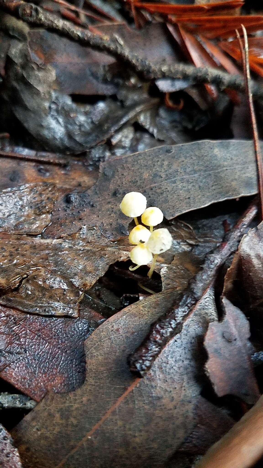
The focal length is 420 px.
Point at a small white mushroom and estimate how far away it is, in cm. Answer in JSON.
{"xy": [158, 245], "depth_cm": 13.2}
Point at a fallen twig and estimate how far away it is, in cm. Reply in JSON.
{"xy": [188, 297], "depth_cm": 13.5}
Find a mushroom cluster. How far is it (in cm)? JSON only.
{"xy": [144, 234], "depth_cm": 13.8}
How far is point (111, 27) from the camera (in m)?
0.191
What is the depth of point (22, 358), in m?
0.129
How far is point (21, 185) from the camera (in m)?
0.163
